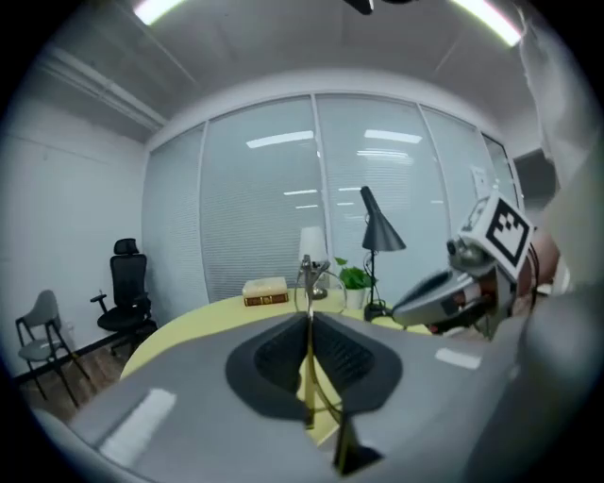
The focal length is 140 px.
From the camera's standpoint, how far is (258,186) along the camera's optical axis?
1038 millimetres

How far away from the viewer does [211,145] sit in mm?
1070

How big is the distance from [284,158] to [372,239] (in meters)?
0.96

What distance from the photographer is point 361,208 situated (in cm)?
98.1

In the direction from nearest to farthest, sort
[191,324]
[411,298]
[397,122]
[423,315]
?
1. [423,315]
2. [411,298]
3. [191,324]
4. [397,122]

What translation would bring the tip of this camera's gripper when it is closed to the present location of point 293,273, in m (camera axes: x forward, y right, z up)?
(0.911, -0.081, -0.180)

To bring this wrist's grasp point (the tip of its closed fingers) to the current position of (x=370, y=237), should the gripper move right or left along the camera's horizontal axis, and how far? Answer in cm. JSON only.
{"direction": "right", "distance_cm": 19.8}

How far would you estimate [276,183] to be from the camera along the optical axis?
3.366 ft

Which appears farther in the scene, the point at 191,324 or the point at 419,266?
the point at 419,266

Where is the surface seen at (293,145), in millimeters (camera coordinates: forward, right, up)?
(1009, -87, 763)

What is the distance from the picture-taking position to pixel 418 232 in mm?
942

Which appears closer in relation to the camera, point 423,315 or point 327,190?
point 423,315

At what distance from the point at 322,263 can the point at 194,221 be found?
1.17 meters

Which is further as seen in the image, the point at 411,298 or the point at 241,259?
the point at 241,259

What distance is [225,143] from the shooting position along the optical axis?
105.7 cm

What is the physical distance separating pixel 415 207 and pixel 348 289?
92.4 centimetres

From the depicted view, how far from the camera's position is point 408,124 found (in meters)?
0.92

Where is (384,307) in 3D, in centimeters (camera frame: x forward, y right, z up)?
(49.7, 32.3, -26.5)

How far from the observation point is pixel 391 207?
0.96 meters

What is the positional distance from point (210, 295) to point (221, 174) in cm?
106.7

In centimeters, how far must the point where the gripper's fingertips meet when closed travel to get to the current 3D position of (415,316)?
12.1

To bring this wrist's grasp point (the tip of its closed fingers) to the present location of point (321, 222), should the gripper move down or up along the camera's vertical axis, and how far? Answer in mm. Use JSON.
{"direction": "up", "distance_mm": 190}

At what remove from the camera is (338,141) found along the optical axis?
98.1cm

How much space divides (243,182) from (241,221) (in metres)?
0.32

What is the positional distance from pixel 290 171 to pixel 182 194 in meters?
1.08

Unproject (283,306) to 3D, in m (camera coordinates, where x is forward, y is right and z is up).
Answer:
(0.657, -0.099, -0.318)

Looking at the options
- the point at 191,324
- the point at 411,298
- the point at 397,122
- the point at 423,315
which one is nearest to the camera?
the point at 423,315
